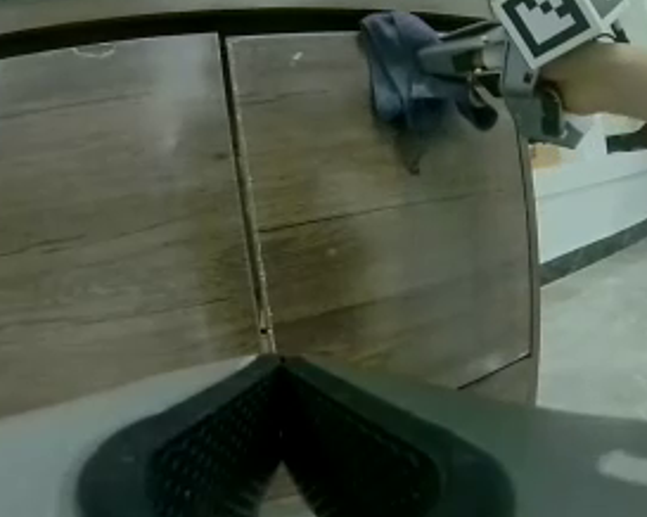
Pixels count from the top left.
What's the depth of the cloth @ 401,67 in this frame? Roughly is fine.
Answer: About 35cm.
distance from the cloth @ 401,67 to the surface at 240,60? Roughly is fine.
Answer: About 17cm.
Say the depth of the surface at 240,60. Roughly is fine.
Answer: About 31cm.
what is distance of the surface at 574,262 to the camera
Roughly is fine.
Answer: About 126cm.
Of the surface at 532,321 and the surface at 340,96, which is a longer way from the camera?
Answer: The surface at 532,321.
Need depth of the surface at 84,103 from the camera. Roughly is fine.
Answer: About 26cm.
Is the camera more than 30cm away from the surface at 453,307? True or false?
Answer: True.
More than 60cm between the camera and the surface at 423,352? True or false?
Answer: False.
